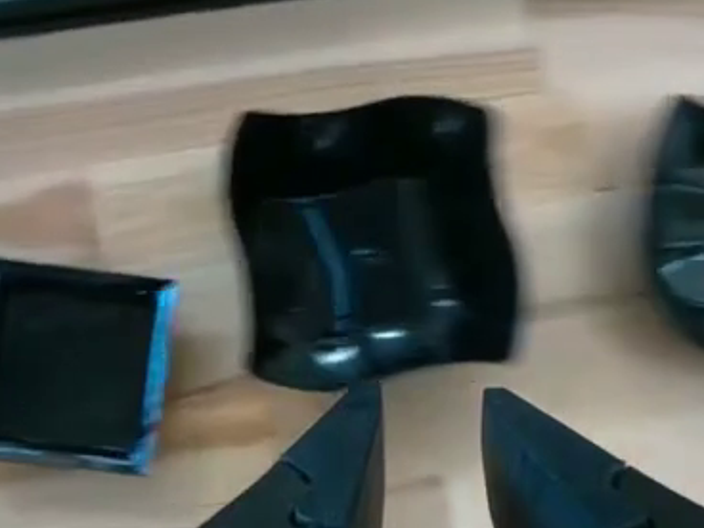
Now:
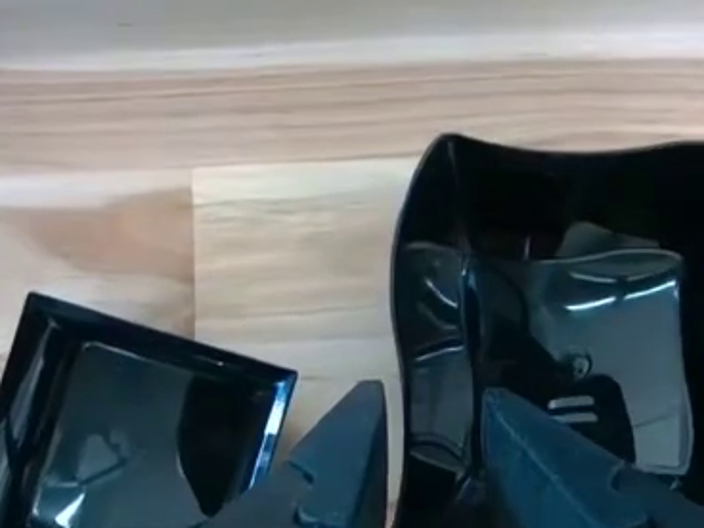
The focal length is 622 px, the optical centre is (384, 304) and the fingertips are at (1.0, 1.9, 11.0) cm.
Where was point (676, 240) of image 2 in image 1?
[411, 169]
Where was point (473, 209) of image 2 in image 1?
[279, 162]
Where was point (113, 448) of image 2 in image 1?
[50, 362]
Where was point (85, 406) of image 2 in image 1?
[26, 334]
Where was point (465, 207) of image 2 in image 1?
[273, 162]
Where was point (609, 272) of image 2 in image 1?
[376, 196]
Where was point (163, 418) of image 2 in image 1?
[86, 334]
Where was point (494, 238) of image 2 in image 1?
[297, 182]
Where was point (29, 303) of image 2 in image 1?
out of view
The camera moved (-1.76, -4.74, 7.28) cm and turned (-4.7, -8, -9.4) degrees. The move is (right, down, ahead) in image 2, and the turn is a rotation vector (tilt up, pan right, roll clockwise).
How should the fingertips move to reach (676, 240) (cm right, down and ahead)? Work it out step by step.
Same point in image 1: (411, 169)
Lens distortion: small
With the camera's turn undone = (411, 169) rotated by (4.7, 8, 9.4) degrees = (527, 125)
Parallax in x = 527 - 676 = -149 px
Pixels from centre = 527 - 384 = 143 px
Depth = (focal length · move right - pixels from centre · move ahead) / parallax = (622 · (-1.76) - 143 · 7.28) / (-149) = (-1094.72 - 1041.04) / (-149) = -2135.76 / (-149) = 14.3 cm
Right of the camera = (x - centre x) · depth / focal length = (676 - 384) · 14.3 / 622 = 6.7 cm
Down from the camera = (y - centre y) · depth / focal length = (240 - 304) · 14.3 / 622 = -1.5 cm
From the fingertips = (right, down, depth) - fingertips = (6.7, -1.5, 14.3) - (1.0, 1.9, 11.0) = (5.7, -3.4, 3.3) cm
Would closing now pinch that exact spot? no
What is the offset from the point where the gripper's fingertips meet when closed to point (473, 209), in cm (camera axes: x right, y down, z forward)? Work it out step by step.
Same point in image 1: (279, 162)
Lens distortion: small
With the camera's turn undone = (279, 162) rotated by (4.7, 8, 9.4) degrees = (394, 101)
Parallax in y = 101 - 209 = -108 px
Pixels from centre = 101 - 304 = -203 px
Depth = (focal length · move down - pixels from centre · move ahead) / parallax = (622 · (-4.74) - (-203) · 7.28) / (-108) = (-2948.28 - (-1477.84)) / (-108) = -1470.44 / (-108) = 13.6 cm
Right of the camera = (x - centre x) · depth / focal length = (473 - 384) · 13.6 / 622 = 1.9 cm
Down from the camera = (y - centre y) · depth / focal length = (209 - 304) · 13.6 / 622 = -2.1 cm
From the fingertips = (right, down, depth) - fingertips = (1.9, -2.1, 13.6) - (1.0, 1.9, 11.0) = (0.9, -4.0, 2.6) cm
Would closing now pinch that exact spot? no
